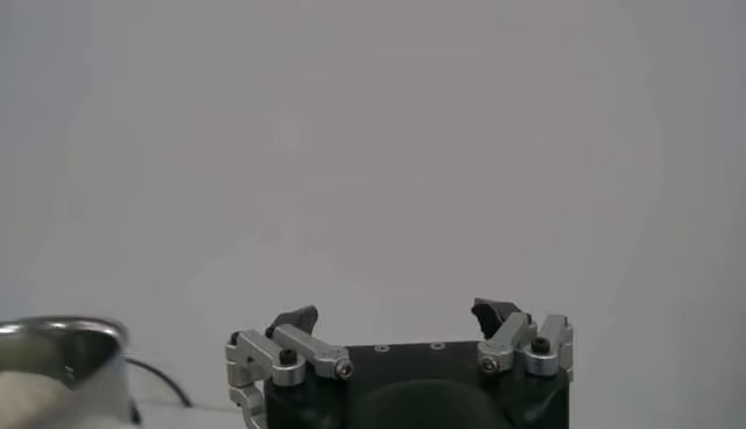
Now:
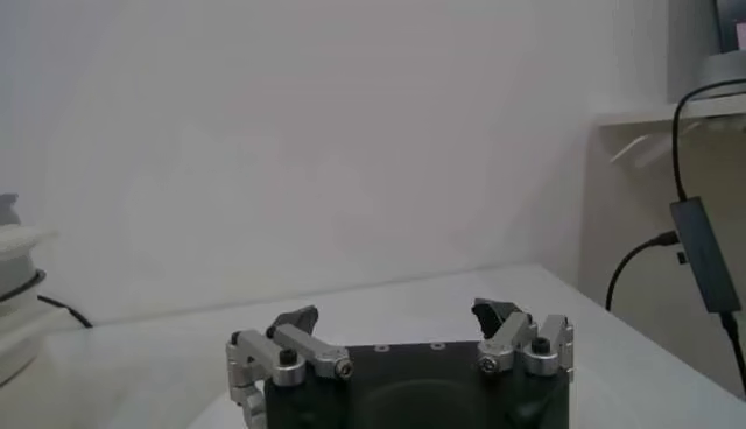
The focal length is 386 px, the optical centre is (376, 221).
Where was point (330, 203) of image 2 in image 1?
[457, 328]
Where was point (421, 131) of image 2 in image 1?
[588, 259]
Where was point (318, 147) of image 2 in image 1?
[452, 262]
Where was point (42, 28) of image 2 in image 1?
[193, 116]
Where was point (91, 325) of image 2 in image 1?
[191, 405]
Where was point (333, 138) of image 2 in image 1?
[472, 254]
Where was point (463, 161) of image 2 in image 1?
[642, 304]
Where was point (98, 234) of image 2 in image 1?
[210, 318]
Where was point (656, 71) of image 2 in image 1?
out of view
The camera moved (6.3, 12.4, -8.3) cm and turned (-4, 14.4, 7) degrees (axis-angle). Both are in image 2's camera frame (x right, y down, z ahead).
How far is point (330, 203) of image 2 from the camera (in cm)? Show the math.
In image 1: (457, 328)
Lens distortion: small
With the camera's turn undone = (457, 328) rotated by (4, -14.4, -7) degrees = (369, 293)
Shift in y = 293 - 203 = 90 px
Pixels from centre = 293 - 221 = 72 px
Depth = (focal length * move down - pixels from centre * move ahead) / shift = (386 * 12.4 - 72 * (-8.3)) / 90 = (4786.4 - (-597.6)) / 90 = 5384 / 90 = 59.8 cm
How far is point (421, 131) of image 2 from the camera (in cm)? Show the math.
In image 1: (588, 259)
Lens distortion: small
With the camera's turn undone = (588, 259) rotated by (4, -14.4, -7) degrees = (476, 212)
Shift in y = 212 - 131 = 81 px
Pixels from centre = 212 - 221 = -9 px
Depth = (focal length * move down - pixels from centre * move ahead) / shift = (386 * 12.4 - (-9) * (-8.3)) / 81 = (4786.4 - 74.7) / 81 = 4711.7 / 81 = 58.2 cm
